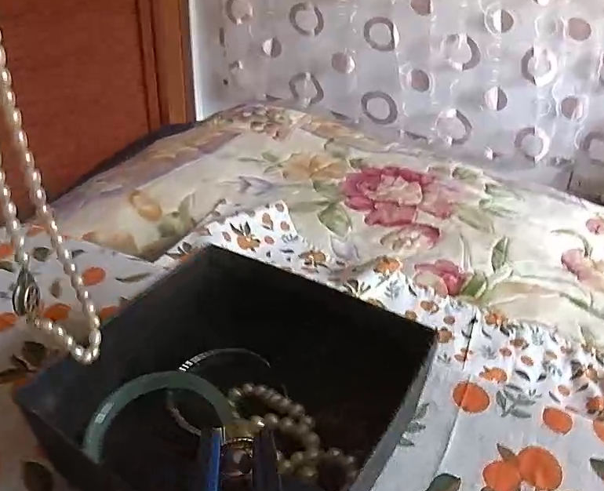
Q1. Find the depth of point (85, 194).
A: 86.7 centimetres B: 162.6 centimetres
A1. A

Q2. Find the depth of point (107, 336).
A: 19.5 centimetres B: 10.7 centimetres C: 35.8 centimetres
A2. A

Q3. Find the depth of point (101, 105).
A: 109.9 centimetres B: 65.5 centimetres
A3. A

